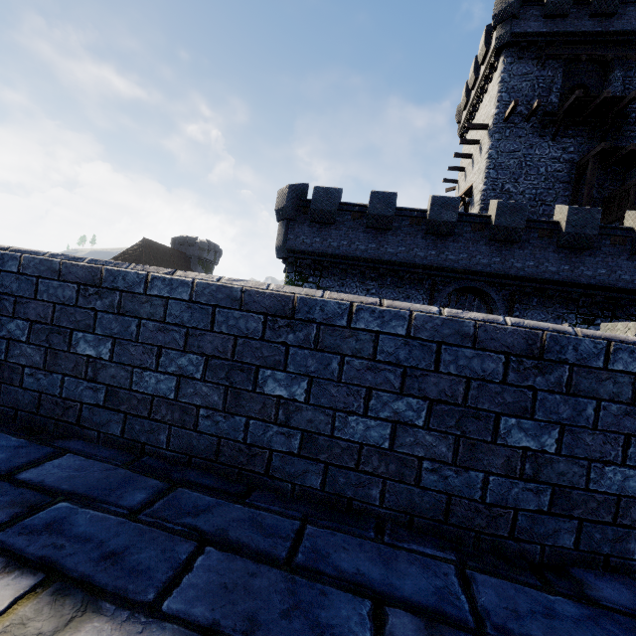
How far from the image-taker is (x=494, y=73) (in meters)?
21.9

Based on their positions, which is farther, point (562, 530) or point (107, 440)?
point (107, 440)

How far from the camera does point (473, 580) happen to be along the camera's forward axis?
1197 mm

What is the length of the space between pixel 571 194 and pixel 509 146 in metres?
4.79

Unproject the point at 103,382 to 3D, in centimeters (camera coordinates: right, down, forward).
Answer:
(-119, 36, 177)

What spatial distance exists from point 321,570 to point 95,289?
178 cm

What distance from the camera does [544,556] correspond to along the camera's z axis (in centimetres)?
138

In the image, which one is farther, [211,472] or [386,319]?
[211,472]

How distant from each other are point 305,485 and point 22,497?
116 centimetres

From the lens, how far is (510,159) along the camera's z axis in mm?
20172

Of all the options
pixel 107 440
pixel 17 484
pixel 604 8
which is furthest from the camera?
pixel 604 8

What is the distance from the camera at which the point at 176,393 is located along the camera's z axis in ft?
5.52

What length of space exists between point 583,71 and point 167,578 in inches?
1211

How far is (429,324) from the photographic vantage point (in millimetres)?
1451

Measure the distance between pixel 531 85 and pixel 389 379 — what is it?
2721 centimetres

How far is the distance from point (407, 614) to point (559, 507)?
851mm

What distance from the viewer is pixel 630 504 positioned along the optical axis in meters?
1.37

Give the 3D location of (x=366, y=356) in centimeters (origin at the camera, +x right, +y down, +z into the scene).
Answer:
(23, 18, 150)

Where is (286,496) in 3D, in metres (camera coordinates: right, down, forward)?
(-0.15, 0.87, 1.55)

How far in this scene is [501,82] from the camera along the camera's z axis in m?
20.5

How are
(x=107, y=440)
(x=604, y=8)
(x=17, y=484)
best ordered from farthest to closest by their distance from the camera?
(x=604, y=8)
(x=107, y=440)
(x=17, y=484)

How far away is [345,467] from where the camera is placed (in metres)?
1.50

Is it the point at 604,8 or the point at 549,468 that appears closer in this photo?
the point at 549,468
